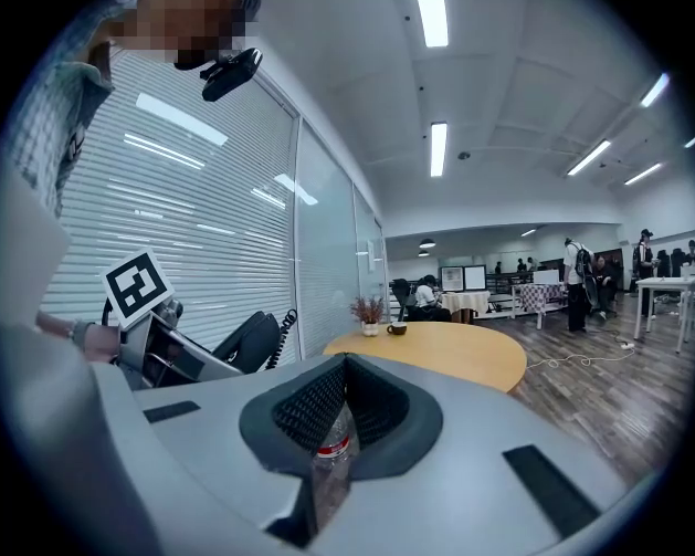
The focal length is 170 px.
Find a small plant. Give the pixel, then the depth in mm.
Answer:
(370, 315), 998 mm

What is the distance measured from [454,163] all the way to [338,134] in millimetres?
2879

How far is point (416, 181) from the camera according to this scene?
3547 mm

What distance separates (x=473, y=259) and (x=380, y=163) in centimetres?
424.6

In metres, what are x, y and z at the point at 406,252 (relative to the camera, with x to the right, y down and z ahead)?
(1.977, -0.857, 5.404)

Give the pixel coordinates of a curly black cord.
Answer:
[284, 331]

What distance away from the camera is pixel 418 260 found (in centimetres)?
542.0

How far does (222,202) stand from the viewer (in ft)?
1.771

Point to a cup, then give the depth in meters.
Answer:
(396, 329), 0.994 meters

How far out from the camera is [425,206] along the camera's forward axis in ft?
11.700

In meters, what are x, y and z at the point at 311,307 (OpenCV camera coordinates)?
(-0.232, 0.191, 1.039)

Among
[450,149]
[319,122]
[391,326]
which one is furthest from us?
[450,149]

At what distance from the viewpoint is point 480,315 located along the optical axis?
317.7 cm

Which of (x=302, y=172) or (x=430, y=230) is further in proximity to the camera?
(x=430, y=230)

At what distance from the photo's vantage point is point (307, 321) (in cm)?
99.6

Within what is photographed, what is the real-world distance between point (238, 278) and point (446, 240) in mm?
5586

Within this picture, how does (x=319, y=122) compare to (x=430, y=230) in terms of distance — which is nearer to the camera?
(x=319, y=122)

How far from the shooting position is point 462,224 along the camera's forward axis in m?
3.261

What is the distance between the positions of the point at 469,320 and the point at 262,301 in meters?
3.483

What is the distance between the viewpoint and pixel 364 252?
2232 mm
